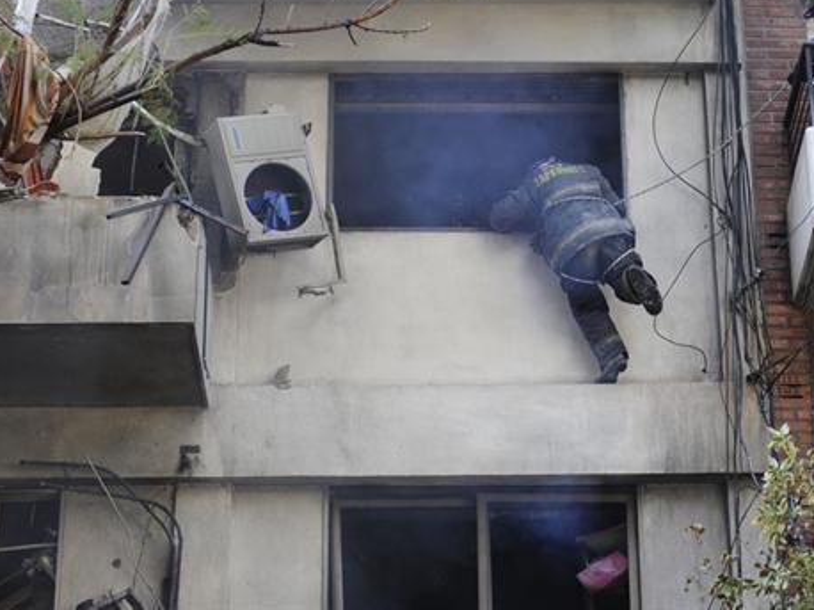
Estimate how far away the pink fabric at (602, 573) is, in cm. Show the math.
Edge pixels: (577, 579), (627, 558)
Physical size ≈ 32.2 cm
Apparent size = √((627 - 577)² + (579 - 558)²) = 54 px
Focal length ≈ 1880 px
Depth = focal length × physical size / apparent size = 1880 × 32.2 / 54 = 1121.0 cm
